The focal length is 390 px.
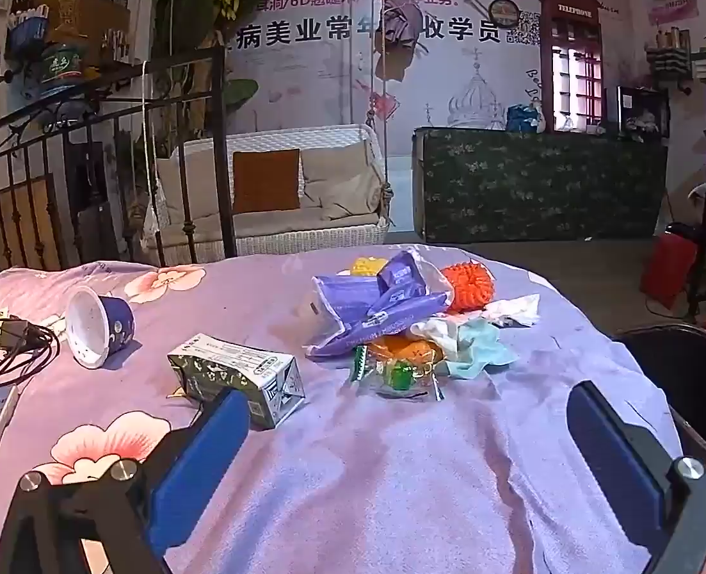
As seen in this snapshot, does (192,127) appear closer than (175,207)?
No

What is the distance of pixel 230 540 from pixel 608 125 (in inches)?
125.14

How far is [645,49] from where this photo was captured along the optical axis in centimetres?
199.1

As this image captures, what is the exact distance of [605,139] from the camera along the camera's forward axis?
7.028 feet

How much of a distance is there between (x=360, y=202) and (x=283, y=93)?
1404 millimetres

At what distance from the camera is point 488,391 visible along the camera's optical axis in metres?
0.30

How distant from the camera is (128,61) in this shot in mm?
1998

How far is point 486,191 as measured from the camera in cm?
229.8

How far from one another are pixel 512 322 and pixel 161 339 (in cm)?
41.9

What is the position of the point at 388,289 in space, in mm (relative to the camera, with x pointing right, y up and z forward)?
(36, -3, 405)

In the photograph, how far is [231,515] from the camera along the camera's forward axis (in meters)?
0.20

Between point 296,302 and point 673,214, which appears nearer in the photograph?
point 296,302

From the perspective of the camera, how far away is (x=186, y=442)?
0.268 feet

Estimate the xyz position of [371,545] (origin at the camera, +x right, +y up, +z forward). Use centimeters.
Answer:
(0.5, -13.9, 17.9)

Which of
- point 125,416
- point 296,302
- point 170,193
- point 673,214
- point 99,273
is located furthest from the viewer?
point 673,214

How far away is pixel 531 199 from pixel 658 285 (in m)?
1.08

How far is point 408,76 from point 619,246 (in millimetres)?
1881

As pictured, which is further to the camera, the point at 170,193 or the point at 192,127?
the point at 192,127

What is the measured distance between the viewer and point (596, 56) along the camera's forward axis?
2197 mm

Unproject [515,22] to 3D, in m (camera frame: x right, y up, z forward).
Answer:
(1.136, 1.966, 2.242)

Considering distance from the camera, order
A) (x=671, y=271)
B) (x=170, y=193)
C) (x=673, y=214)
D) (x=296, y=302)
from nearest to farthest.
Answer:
(x=296, y=302), (x=671, y=271), (x=170, y=193), (x=673, y=214)

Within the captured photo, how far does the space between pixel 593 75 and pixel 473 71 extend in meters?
0.98

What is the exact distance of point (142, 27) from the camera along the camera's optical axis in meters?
2.01
